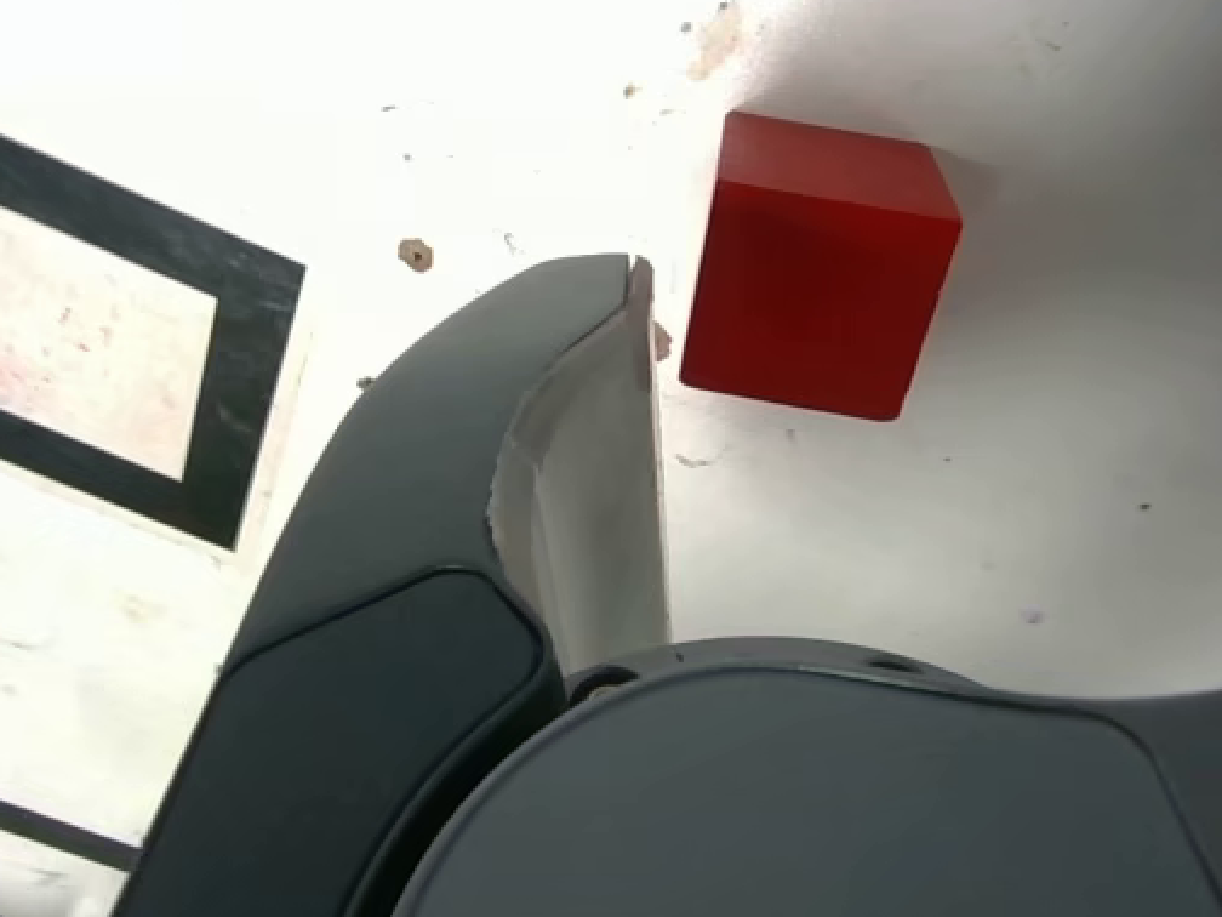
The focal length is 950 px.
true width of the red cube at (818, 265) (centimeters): 4.0
